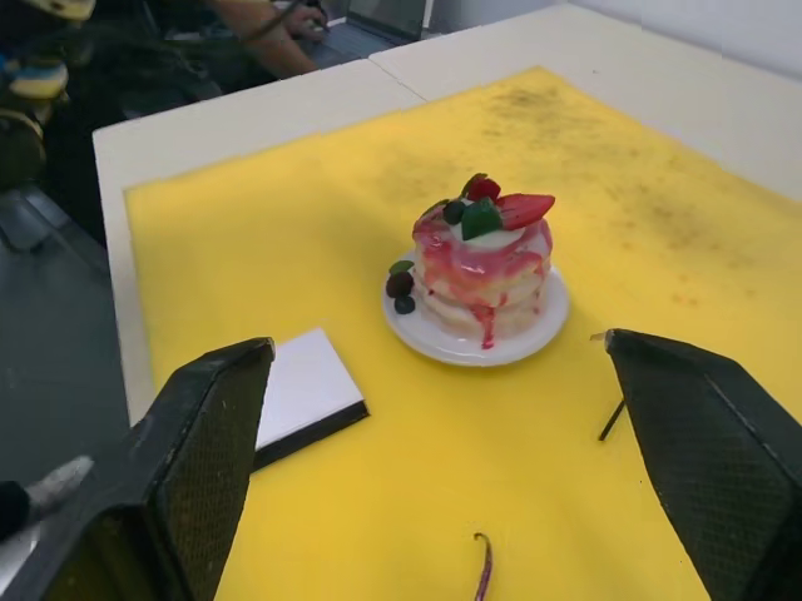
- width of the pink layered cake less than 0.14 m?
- Yes.
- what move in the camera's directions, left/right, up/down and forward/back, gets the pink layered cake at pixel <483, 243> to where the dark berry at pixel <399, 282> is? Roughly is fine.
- 0.05 m to the left, 0.02 m down, 0.05 m forward.
